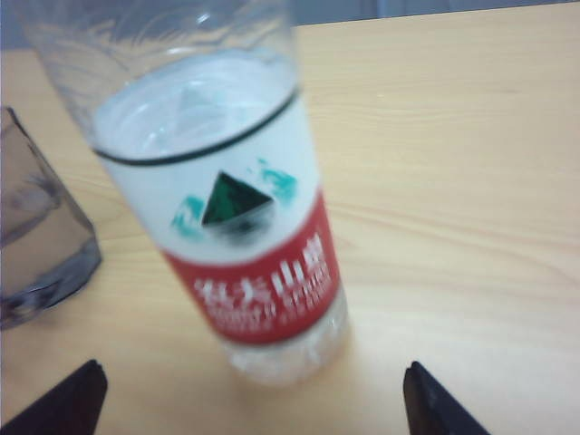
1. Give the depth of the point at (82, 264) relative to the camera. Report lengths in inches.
10.3 in, roughly.
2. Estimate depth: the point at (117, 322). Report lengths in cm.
23.9 cm from the camera.
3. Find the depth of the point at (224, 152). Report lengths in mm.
It's roughly 103 mm from the lens.
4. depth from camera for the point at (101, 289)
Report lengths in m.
I'd estimate 0.262 m.
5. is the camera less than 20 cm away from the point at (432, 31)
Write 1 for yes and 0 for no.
0
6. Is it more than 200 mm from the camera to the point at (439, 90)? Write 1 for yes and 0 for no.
1
